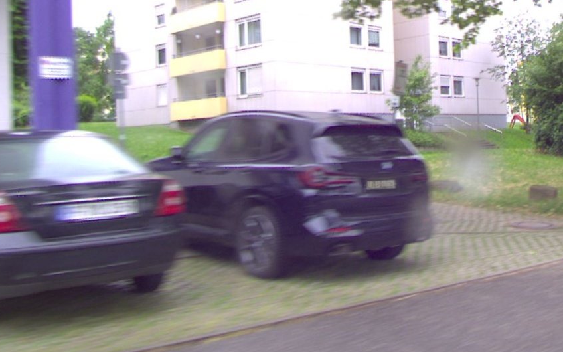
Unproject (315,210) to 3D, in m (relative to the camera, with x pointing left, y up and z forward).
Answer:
(-0.32, -0.30, 6.18)

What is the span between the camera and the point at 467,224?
1023 cm

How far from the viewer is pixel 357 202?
633cm

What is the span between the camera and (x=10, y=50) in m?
12.2

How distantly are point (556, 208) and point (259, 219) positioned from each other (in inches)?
257

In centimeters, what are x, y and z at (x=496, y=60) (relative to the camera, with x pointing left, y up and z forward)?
(-1650, 848, 4866)

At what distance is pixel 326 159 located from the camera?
621 centimetres

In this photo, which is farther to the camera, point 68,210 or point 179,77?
point 179,77

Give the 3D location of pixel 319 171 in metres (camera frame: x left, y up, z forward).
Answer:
(-0.36, 0.04, 6.18)

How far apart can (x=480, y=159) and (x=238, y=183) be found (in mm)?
15811

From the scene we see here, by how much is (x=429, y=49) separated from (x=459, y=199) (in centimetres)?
3230

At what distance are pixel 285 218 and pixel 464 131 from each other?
38.4m

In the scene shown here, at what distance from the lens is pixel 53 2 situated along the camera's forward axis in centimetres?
2443

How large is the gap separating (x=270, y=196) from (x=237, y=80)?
103 ft

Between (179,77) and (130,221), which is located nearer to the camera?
(130,221)

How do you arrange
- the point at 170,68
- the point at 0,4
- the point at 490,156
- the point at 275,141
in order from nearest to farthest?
the point at 275,141
the point at 0,4
the point at 490,156
the point at 170,68

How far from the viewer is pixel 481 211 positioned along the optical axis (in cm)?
1144

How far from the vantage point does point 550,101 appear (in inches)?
991

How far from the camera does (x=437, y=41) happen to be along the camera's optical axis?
43762 millimetres

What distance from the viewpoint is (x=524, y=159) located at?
70.3 ft

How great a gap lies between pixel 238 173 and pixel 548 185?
943 cm

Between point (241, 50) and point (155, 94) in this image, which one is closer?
point (241, 50)

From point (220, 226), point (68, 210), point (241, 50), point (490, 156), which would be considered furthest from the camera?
point (241, 50)
